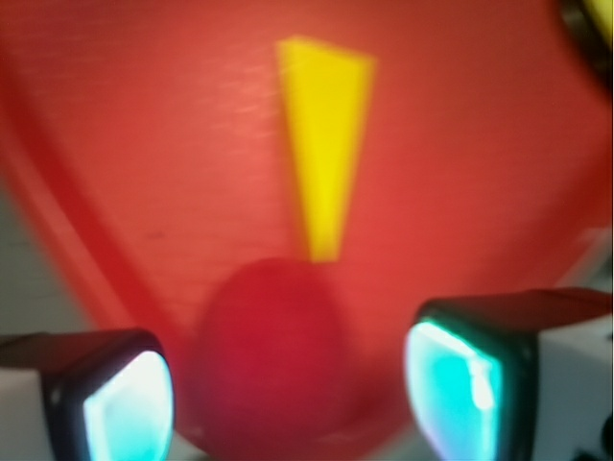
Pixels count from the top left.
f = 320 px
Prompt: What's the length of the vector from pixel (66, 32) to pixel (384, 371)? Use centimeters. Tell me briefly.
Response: The 3D distance between pixel (66, 32) and pixel (384, 371) comes to 17.8 cm.

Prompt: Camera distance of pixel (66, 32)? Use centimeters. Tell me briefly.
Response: Pixel (66, 32) appears at a camera distance of 11.4 cm.

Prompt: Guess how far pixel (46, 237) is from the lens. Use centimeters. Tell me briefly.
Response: Pixel (46, 237) lies at roughly 10.4 cm from the camera.

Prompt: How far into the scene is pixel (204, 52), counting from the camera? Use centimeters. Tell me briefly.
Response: Looking through the camera, pixel (204, 52) is about 11.7 cm away.

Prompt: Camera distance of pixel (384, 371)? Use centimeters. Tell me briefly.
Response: The image puts pixel (384, 371) at a depth of 11.3 cm.

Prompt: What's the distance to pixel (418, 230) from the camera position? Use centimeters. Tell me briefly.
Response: The range from the camera to pixel (418, 230) is 11.8 cm.

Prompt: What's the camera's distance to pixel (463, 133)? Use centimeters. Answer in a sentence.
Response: Seen from the camera, pixel (463, 133) lies at a depth of 12.1 cm.

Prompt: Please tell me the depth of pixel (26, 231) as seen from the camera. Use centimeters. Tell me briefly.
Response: The scene depth at pixel (26, 231) is 10.9 cm.

